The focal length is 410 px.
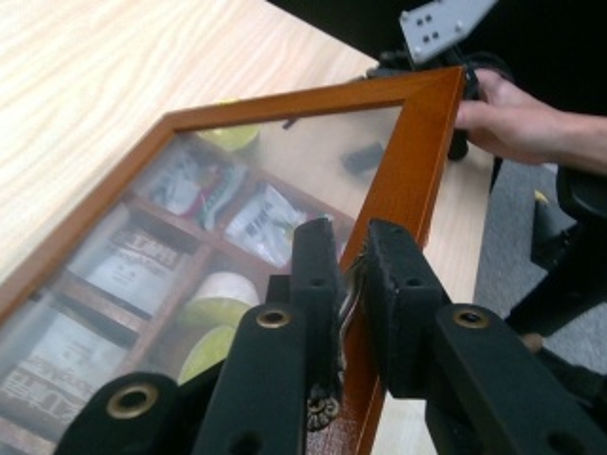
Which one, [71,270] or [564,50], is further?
[564,50]

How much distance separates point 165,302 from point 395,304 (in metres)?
0.144

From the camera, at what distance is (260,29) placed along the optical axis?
18.40 inches

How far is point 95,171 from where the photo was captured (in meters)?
0.309

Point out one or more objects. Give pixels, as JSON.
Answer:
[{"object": "glass lid", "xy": [306, 162]}]

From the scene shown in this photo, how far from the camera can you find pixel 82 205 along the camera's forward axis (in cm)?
24.7

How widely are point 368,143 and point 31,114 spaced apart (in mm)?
273

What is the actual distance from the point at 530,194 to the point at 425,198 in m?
1.766

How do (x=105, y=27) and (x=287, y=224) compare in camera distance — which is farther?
(x=105, y=27)

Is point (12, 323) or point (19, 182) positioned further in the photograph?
point (19, 182)

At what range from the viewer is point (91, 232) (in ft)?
0.774

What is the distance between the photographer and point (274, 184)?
215mm

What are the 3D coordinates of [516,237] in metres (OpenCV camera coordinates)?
(0.794, 0.039, 1.512)

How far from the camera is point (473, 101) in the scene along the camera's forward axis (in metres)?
0.343

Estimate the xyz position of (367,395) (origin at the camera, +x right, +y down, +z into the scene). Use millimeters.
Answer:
(14, 38, 92)

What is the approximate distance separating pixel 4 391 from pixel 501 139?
1.283 feet

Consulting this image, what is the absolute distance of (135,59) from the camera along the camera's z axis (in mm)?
382

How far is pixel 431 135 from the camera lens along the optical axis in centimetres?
18.0
